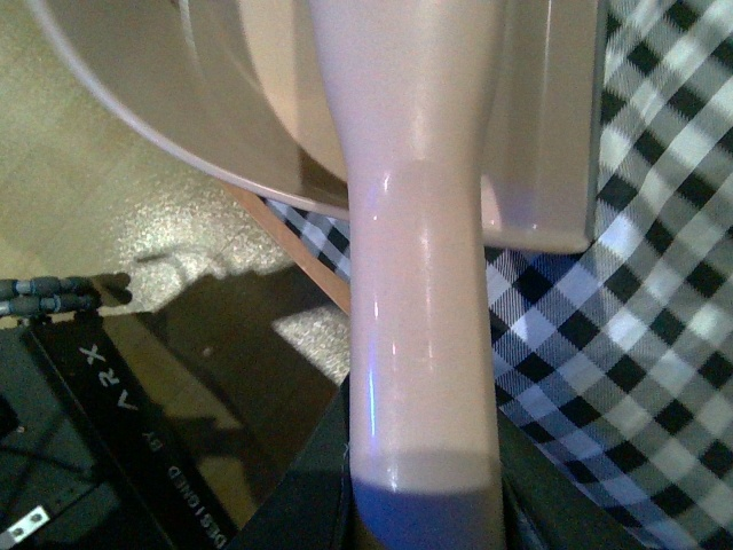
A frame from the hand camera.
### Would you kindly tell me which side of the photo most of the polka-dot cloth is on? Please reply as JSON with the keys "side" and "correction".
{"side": "right", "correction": "The cloth has a checked pattern, not polka dots."}

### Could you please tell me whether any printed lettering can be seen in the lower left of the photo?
Yes, there is.

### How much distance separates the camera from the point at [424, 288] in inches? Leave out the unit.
3

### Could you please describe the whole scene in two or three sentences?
A glossy, pale beige handle with a bluish tint at its lower end fills the middle of the view, in front of beige items with curved and straight edges. A black and white checked cloth lies on the right, and a light-coloured floor with shadows is visible on the left. Black equipment with white lettering appears at the lower left.

